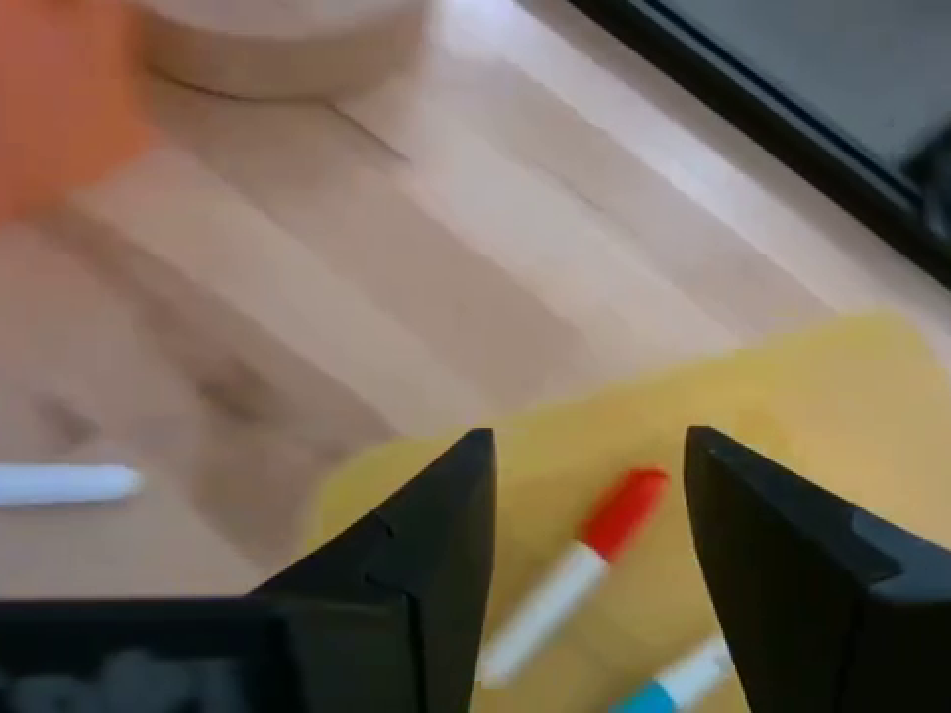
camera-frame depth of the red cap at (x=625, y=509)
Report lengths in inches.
8.5 inches.
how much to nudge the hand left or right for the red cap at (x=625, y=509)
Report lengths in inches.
0.6 inches right.
